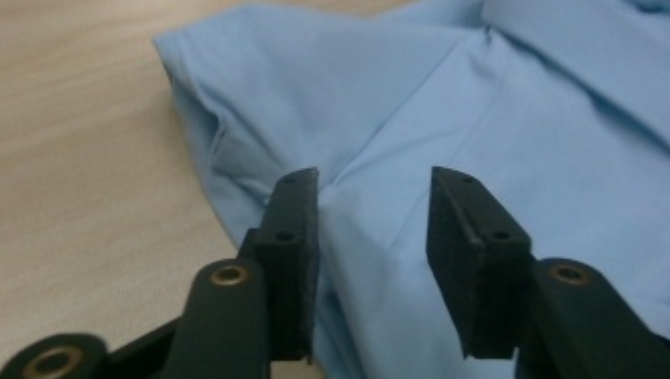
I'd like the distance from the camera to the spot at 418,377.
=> ~10.0 centimetres
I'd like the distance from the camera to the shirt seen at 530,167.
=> ~17.5 centimetres
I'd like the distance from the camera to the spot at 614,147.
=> ~19.0 centimetres
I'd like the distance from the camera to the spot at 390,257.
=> ~11.9 centimetres
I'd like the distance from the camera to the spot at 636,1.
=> ~23.7 centimetres
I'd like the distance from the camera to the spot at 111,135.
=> ~15.3 centimetres
